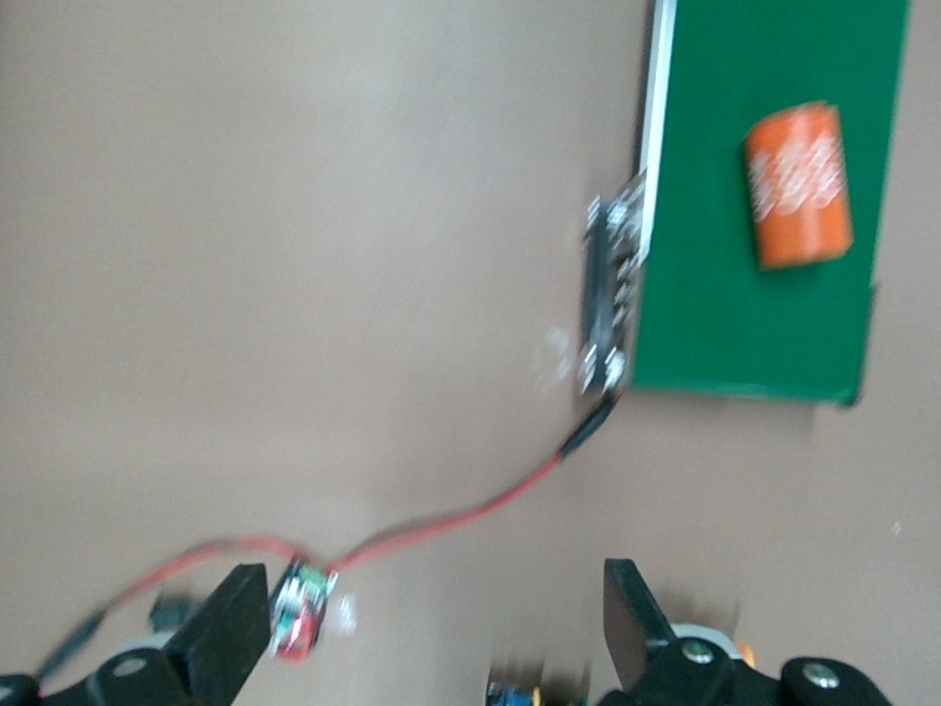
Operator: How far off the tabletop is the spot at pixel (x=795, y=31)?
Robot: 6.9 centimetres
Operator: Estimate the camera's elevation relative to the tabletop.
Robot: 40.8 centimetres
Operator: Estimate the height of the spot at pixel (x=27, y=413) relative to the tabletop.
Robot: 0.0 centimetres
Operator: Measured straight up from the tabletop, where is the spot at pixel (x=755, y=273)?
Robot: 6.7 centimetres
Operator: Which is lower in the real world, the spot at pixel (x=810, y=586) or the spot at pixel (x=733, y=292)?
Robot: the spot at pixel (x=810, y=586)
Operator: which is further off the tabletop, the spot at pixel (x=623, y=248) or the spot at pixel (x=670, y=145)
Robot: the spot at pixel (x=670, y=145)
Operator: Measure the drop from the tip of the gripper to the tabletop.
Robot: 24.8 centimetres
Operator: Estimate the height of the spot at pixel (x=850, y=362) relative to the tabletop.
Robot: 6.8 centimetres
